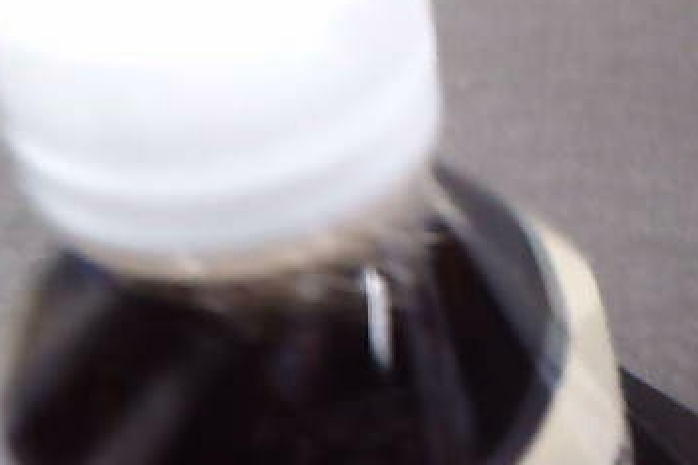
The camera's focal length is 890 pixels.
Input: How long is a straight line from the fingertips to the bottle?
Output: 6 cm
